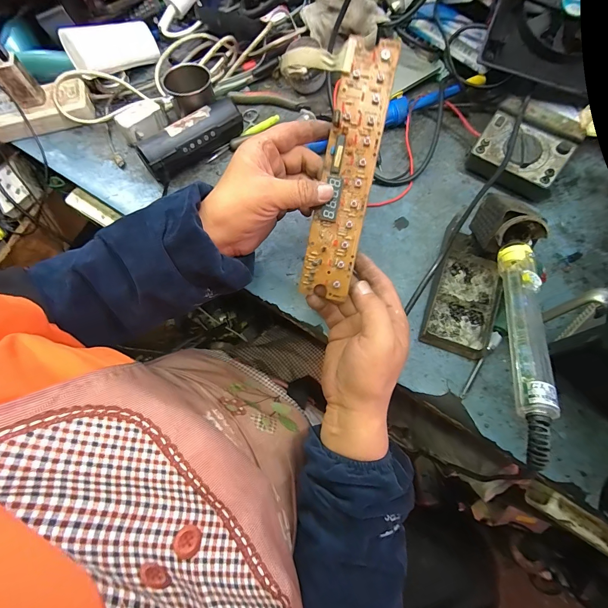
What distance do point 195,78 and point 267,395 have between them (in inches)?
17.99

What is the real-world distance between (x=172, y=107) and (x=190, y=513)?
554mm

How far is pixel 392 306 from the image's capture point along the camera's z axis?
0.999ft

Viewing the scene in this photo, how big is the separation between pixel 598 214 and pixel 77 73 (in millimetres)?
778

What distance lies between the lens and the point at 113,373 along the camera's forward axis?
24.0 centimetres

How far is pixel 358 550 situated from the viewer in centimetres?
26.6

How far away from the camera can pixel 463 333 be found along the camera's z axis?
14.30 inches

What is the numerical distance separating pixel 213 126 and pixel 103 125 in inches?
8.13

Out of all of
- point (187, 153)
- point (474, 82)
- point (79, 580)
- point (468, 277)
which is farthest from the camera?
point (474, 82)

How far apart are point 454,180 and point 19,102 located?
65.8 cm

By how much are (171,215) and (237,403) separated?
205 millimetres

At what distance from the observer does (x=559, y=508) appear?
0.33 metres

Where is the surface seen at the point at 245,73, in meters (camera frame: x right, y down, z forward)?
(-0.097, -0.382, 0.524)

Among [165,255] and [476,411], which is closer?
[165,255]

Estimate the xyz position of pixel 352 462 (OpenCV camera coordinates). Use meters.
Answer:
(0.043, 0.143, 0.285)

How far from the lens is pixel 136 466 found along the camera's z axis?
202mm

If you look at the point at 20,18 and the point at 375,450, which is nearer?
the point at 375,450

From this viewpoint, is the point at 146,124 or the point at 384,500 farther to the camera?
the point at 146,124

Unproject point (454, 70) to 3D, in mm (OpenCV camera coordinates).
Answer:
(236, -367, 497)

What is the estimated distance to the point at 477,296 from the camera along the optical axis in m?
0.38

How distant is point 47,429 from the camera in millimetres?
182

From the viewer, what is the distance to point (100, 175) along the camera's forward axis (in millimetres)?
477

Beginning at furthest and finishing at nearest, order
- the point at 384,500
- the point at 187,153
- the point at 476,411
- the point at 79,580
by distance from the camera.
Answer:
the point at 187,153 > the point at 476,411 > the point at 384,500 > the point at 79,580
